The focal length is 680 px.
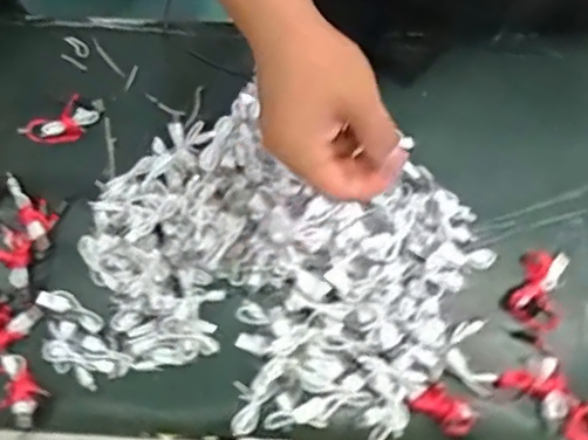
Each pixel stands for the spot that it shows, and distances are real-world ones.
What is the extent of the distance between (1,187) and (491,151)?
0.481m

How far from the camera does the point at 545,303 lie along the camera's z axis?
67.0cm

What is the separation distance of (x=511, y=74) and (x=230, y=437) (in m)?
0.450

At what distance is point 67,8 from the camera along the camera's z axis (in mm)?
1438

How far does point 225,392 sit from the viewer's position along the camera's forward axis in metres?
0.619

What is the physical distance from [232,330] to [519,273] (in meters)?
0.273

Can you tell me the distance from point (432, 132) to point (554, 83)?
0.444 feet

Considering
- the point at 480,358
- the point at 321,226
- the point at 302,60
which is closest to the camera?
the point at 302,60

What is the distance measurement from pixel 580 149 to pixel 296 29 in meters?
0.398

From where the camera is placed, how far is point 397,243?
61.2 centimetres

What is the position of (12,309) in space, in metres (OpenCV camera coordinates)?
(-0.260, 0.083, 0.604)

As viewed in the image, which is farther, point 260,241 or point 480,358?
point 480,358

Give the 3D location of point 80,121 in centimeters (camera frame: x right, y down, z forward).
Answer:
(-21.1, -9.8, 64.4)

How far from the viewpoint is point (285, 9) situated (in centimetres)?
43.1

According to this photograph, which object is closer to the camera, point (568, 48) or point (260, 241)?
point (260, 241)

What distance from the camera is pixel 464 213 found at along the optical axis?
665 millimetres

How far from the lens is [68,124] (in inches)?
25.11

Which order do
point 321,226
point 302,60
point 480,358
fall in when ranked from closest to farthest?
point 302,60 → point 321,226 → point 480,358

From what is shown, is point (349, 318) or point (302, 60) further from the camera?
point (349, 318)

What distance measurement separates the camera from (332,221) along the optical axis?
0.590 m

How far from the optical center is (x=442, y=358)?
2.085 feet

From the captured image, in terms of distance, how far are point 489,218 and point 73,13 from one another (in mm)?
1121

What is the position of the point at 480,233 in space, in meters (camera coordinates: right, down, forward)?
(0.172, 0.011, 0.684)
